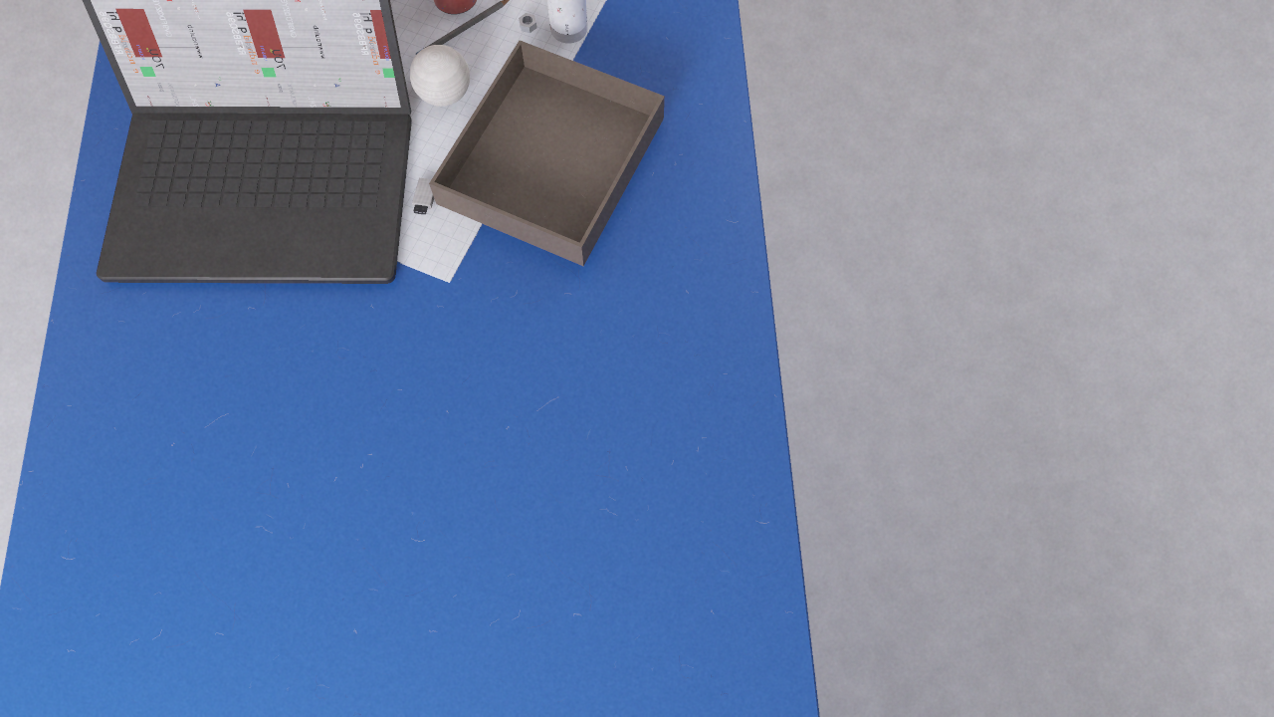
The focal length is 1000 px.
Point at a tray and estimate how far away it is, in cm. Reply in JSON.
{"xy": [548, 151], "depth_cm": 112.0}
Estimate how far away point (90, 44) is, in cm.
226.6
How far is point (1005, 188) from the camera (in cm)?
213.3
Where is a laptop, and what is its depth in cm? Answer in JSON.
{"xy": [256, 140], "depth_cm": 111.2}
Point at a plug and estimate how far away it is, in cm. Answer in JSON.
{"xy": [422, 197], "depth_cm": 109.2}
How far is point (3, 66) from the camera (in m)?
2.24
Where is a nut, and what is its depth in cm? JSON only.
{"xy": [528, 19], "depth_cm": 118.7}
